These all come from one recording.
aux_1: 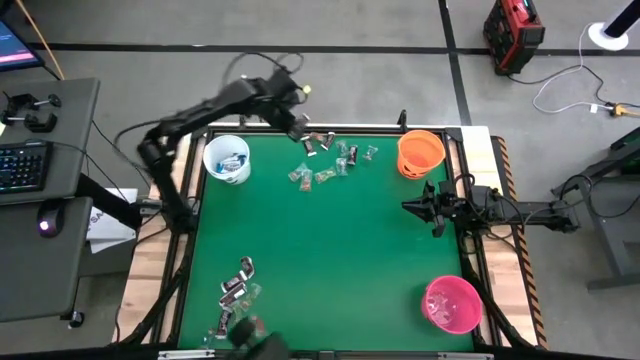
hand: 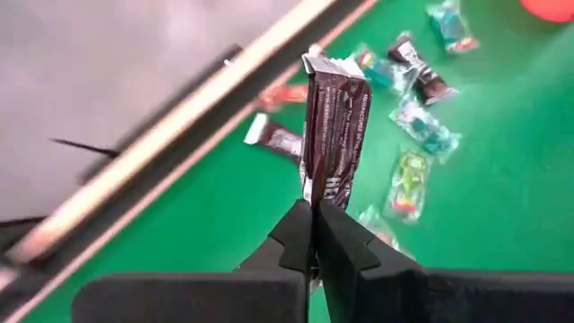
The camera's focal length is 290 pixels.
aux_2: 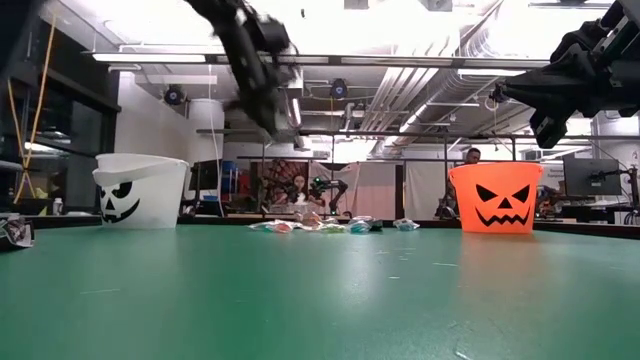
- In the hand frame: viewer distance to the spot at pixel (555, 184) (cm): 31.6
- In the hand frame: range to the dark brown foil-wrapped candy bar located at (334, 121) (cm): 9.7
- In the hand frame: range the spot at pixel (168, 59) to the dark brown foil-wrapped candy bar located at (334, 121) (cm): 125.9
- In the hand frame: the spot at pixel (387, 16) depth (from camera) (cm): 32.4
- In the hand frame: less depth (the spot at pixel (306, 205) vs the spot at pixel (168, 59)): spot at pixel (306, 205)
